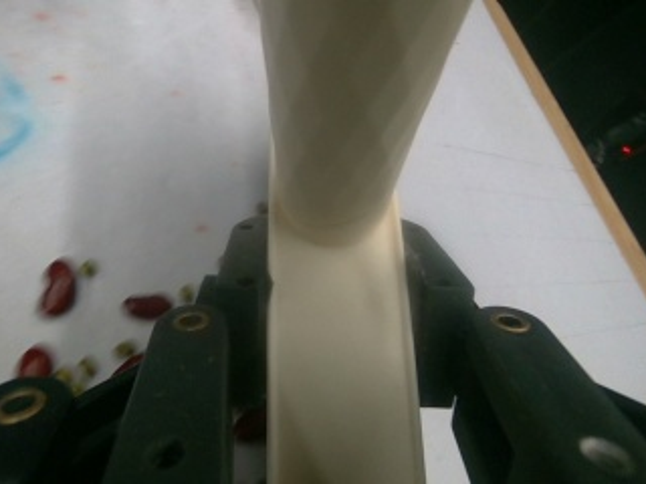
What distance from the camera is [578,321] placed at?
258 mm

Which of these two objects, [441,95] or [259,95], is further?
[441,95]

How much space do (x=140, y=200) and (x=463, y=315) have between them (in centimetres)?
10.9

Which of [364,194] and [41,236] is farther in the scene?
[41,236]

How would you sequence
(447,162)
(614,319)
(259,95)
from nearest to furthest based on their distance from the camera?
(259,95) < (447,162) < (614,319)

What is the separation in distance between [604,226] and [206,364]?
0.355 meters

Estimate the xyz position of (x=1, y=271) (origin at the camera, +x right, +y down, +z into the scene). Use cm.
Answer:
(-8.6, 0.8, 11.1)

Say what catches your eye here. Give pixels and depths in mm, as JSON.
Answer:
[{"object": "brush handle", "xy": [348, 303], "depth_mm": 86}]

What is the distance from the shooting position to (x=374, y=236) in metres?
0.096

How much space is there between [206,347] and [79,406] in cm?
2.0

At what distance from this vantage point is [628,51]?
1.235 m

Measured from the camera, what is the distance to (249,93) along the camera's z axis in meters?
0.195

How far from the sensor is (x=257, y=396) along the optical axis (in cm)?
8.0

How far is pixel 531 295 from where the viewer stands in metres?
0.244

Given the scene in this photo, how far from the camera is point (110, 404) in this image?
0.211 ft

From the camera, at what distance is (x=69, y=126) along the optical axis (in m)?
0.140

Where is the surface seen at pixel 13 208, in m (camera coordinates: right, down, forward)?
(-0.089, -0.010, 0.119)

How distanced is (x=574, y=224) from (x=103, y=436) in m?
0.325
